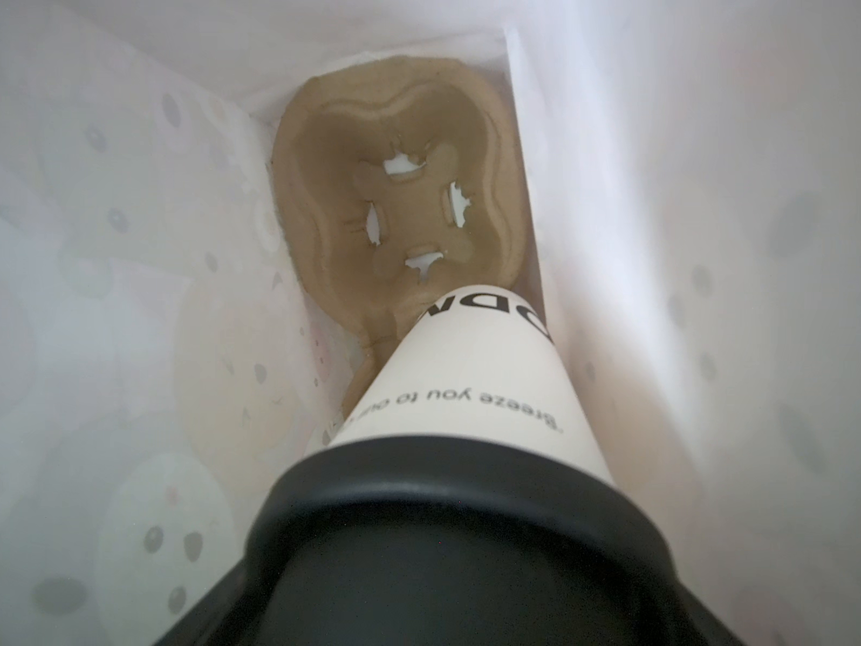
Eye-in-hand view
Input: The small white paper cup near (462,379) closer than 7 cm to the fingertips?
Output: Yes
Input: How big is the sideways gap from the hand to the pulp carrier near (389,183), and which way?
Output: Left by 3.2 cm
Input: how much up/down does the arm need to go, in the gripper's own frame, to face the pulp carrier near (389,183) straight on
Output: Up by 7.1 cm
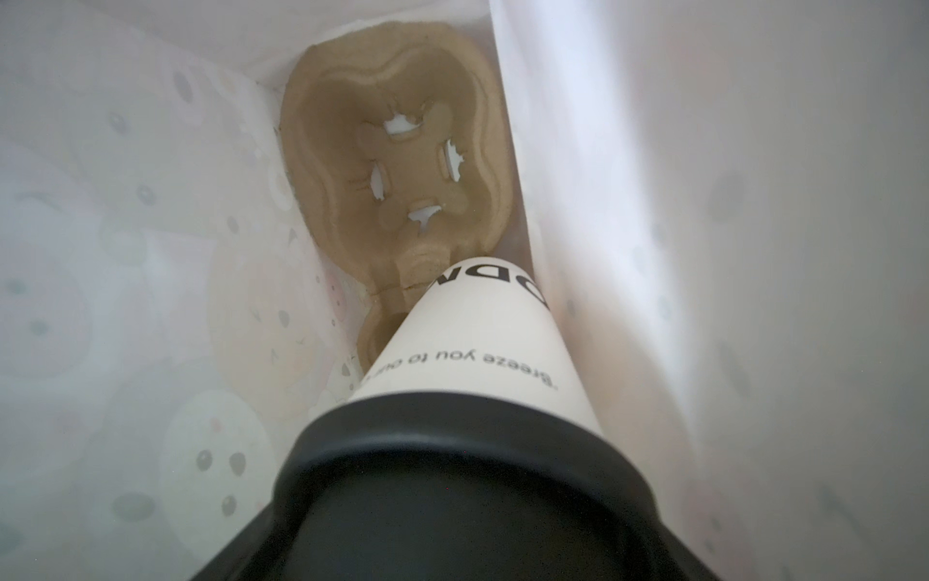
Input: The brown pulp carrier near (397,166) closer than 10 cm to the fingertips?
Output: No
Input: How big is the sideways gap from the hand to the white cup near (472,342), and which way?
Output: Right by 0.4 cm
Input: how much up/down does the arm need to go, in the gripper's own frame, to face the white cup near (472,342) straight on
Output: Up by 4.2 cm
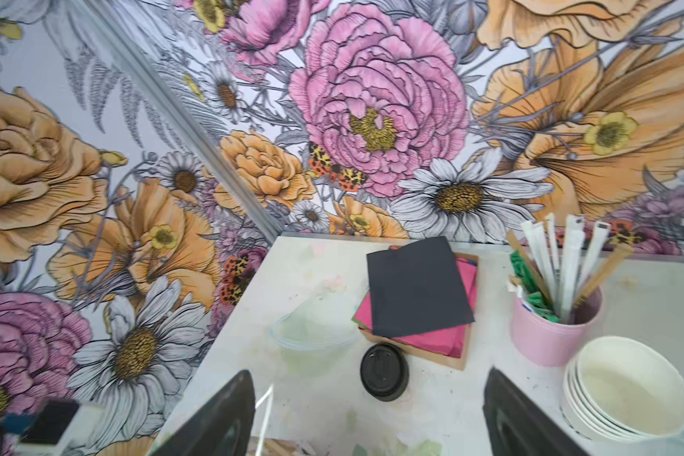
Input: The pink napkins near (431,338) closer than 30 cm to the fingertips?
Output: No
